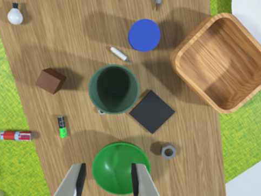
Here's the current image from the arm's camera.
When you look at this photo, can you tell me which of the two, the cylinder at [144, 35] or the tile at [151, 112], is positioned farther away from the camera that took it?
The tile.
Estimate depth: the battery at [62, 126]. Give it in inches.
About 18.1 inches.
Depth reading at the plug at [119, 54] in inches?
About 17.0 inches.
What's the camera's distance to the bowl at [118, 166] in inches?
About 19.7 inches.
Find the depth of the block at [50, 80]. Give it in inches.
About 15.8 inches.
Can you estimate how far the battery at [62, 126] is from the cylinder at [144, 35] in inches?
About 10.5 inches.
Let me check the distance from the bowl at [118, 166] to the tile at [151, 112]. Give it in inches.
About 6.3 inches.
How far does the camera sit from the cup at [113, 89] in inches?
About 17.9 inches.
